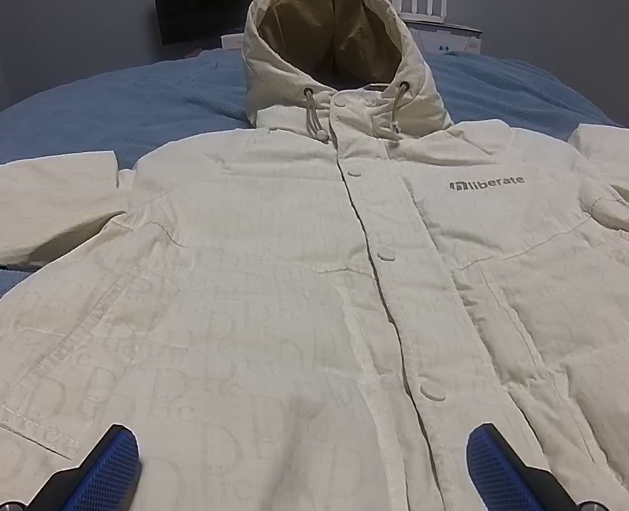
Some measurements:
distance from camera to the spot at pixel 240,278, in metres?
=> 0.265 metres from the camera.
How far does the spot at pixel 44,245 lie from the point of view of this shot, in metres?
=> The camera is 0.270 metres from the spot at pixel 44,245.
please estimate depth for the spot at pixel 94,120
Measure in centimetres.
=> Around 66.0 centimetres.
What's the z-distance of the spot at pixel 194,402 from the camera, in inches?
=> Approximately 5.5 inches.
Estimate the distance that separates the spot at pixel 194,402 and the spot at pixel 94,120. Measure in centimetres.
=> approx 71.5 centimetres
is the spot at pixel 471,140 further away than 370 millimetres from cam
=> yes
